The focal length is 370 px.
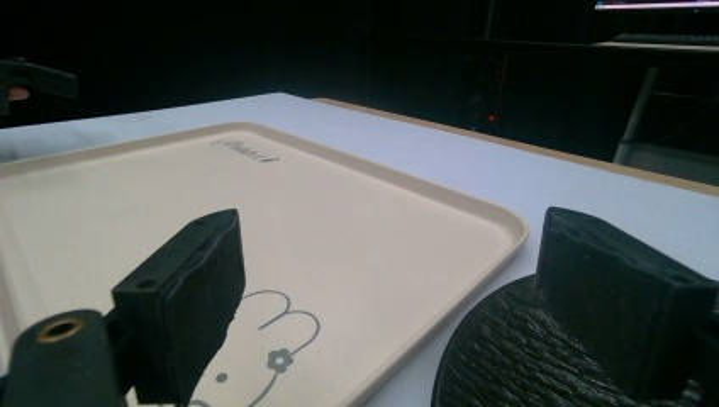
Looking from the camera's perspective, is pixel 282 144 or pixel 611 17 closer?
pixel 282 144

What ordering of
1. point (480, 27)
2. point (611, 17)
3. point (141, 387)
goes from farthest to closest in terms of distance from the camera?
point (480, 27) > point (611, 17) > point (141, 387)

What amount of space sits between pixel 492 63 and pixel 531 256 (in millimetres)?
1867

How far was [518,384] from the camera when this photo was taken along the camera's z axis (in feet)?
0.428

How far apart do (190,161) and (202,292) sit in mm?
341

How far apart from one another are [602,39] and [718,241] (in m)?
1.448

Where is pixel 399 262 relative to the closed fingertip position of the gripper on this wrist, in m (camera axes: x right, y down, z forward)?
(0.016, 0.029, 0.111)

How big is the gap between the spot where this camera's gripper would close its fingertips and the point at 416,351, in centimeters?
8.2

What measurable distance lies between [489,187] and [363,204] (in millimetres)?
123

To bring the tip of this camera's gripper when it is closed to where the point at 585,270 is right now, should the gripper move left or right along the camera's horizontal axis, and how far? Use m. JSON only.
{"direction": "right", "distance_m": 0.037}

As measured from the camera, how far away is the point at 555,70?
1576 millimetres

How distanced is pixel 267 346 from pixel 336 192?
6.52 inches

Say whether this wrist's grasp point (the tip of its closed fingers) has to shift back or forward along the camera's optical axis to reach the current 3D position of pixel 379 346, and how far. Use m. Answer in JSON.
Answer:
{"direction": "forward", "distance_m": 0.052}

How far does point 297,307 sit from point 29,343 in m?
0.139

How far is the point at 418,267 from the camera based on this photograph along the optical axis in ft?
0.717

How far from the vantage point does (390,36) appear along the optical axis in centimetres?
141.5

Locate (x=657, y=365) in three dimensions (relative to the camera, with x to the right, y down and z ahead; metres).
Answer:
(0.050, 0.027, 0.061)

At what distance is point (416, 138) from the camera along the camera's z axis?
468 mm

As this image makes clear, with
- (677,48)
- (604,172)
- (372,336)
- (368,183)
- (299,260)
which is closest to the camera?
(372,336)

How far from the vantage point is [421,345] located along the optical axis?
0.167 m

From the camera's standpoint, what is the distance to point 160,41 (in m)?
0.930

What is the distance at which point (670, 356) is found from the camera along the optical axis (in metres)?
0.060

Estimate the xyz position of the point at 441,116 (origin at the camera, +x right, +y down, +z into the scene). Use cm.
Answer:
(35.8, -37.6, 159.3)

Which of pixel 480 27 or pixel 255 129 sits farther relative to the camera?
pixel 480 27

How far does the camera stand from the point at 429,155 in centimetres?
41.1

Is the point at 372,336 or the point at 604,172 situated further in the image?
the point at 604,172

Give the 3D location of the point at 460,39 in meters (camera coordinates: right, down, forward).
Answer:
(0.336, -0.542, 1.217)
